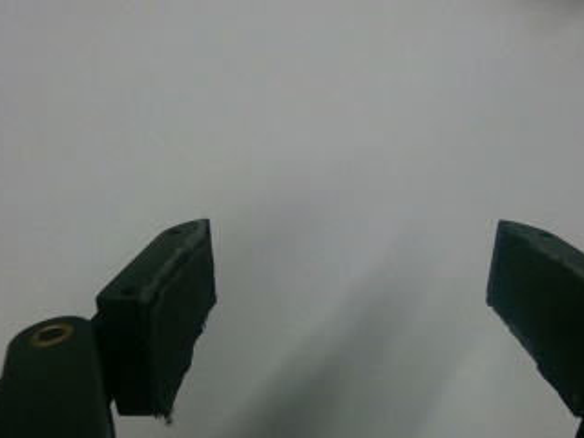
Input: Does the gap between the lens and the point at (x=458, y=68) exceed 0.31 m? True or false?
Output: false
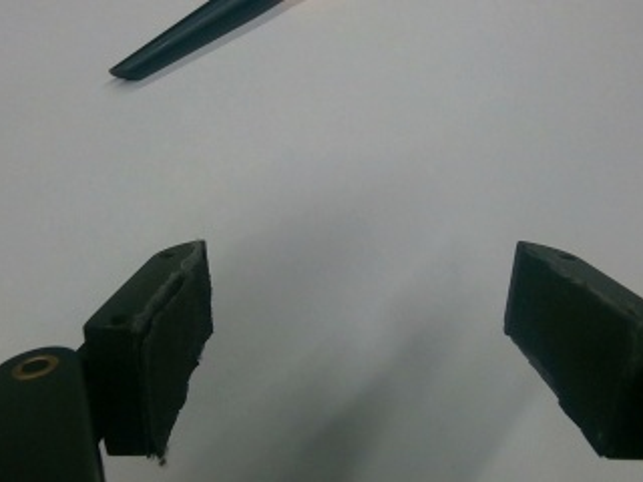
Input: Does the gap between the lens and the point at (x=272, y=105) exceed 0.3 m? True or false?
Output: false
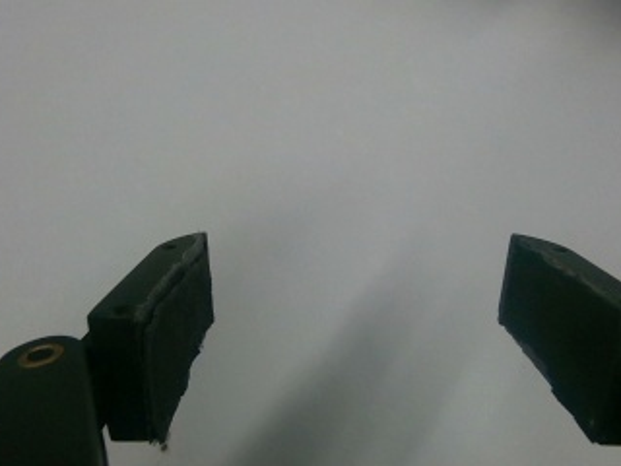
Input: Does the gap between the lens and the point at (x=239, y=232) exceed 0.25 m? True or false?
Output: false
